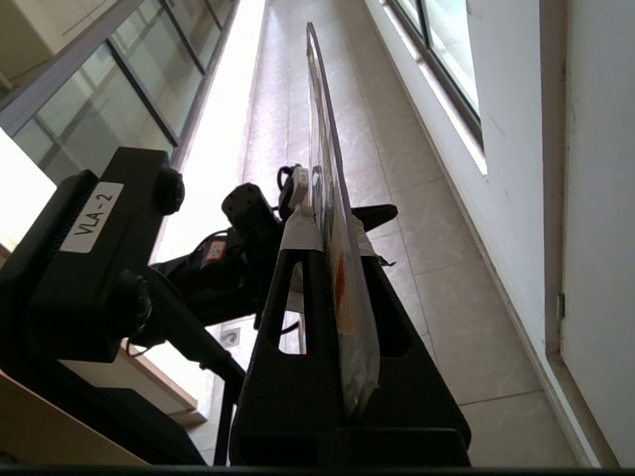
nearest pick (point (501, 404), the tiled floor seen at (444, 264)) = point (501, 404)
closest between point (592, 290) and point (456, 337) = point (592, 290)
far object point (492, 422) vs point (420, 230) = point (420, 230)
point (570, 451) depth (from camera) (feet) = 4.1
